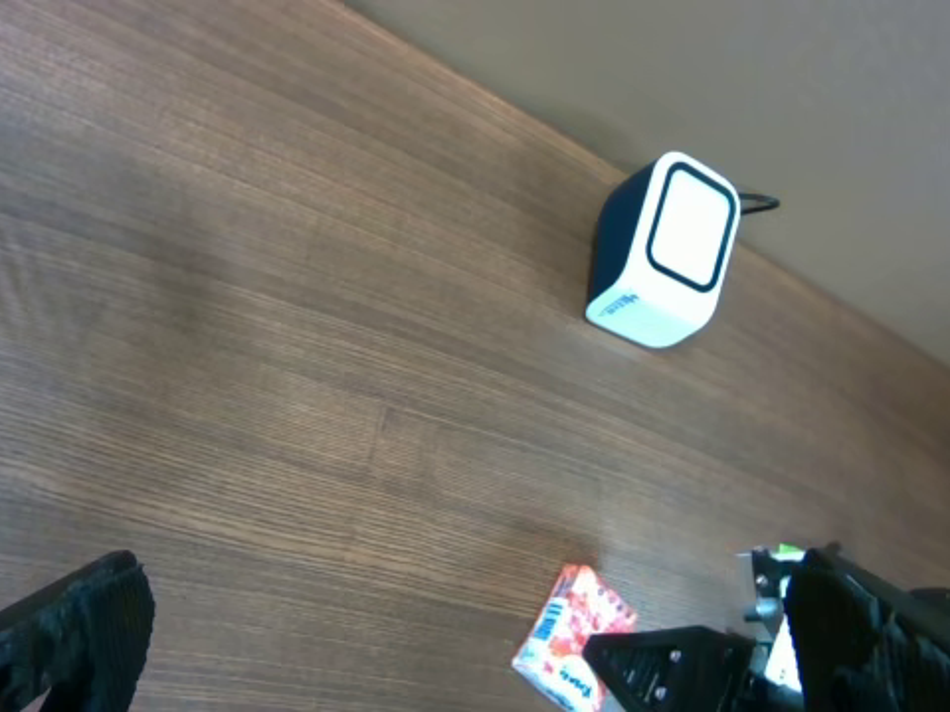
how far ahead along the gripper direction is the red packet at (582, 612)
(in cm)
22.4 cm
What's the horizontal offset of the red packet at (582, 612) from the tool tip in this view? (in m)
right by 0.071 m
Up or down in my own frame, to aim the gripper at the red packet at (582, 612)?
down
